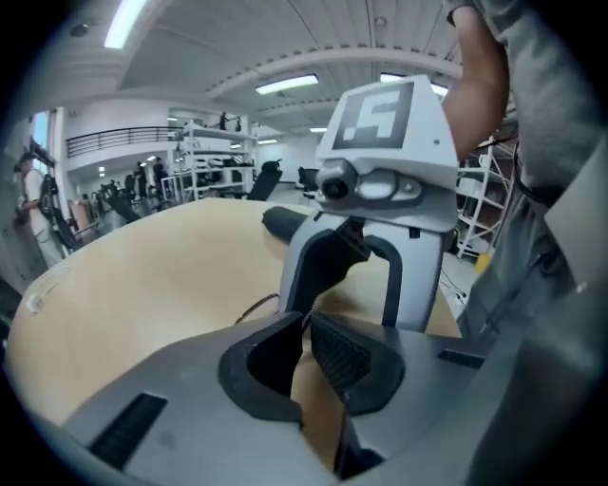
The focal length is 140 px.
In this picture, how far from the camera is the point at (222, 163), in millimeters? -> 2769
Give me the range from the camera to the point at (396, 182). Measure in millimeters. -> 97
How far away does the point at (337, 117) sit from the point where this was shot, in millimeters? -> 105
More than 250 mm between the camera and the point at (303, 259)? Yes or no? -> No
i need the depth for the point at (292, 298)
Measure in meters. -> 0.129
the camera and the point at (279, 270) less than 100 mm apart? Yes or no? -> No
